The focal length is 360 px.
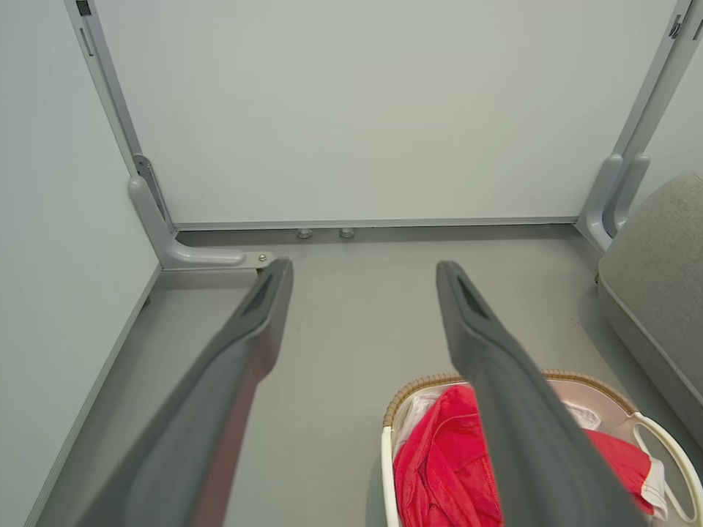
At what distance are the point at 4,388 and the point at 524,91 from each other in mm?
896

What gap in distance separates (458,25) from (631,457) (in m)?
0.68

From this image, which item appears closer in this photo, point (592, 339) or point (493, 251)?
point (592, 339)

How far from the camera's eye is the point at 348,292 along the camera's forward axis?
0.78 metres

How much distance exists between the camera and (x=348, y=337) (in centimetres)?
68.3

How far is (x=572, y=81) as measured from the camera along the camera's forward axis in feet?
2.22

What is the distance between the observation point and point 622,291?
58.4cm

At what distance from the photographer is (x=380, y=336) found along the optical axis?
68.6 centimetres

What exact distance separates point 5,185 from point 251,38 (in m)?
0.43

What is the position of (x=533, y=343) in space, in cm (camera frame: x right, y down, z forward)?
(35.2, 15.4, 66.9)

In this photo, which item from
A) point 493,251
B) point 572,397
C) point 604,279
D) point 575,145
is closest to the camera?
point 572,397

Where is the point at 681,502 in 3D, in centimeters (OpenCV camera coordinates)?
(34.0, 24.6, 32.8)

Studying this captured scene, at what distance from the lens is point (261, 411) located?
56.6cm

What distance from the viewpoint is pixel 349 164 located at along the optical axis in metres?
0.76

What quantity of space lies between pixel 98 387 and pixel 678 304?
843 mm

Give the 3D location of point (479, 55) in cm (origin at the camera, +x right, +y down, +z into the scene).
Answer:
(23.2, -37.6, 64.4)

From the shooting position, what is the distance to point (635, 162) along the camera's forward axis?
0.78 meters

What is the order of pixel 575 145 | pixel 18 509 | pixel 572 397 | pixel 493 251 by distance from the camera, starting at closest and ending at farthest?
1. pixel 18 509
2. pixel 572 397
3. pixel 575 145
4. pixel 493 251

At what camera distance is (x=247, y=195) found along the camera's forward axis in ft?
2.59

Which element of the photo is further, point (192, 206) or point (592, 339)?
point (192, 206)

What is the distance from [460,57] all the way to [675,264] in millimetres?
486

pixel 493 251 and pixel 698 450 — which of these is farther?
pixel 493 251

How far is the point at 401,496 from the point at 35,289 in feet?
1.56
